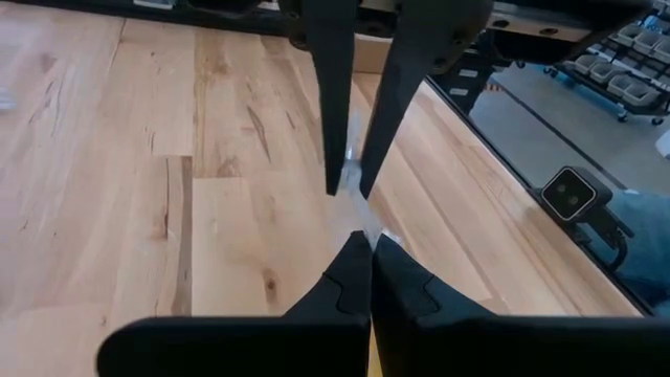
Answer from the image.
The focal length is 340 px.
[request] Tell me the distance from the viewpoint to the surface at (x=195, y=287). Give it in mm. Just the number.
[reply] 218
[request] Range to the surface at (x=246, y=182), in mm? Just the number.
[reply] 301
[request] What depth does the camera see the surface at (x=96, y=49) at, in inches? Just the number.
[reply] 16.0
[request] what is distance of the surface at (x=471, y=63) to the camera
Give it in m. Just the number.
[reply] 0.703
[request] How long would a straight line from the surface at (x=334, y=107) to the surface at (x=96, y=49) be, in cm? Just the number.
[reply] 42.6
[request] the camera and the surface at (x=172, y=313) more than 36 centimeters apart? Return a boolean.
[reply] false
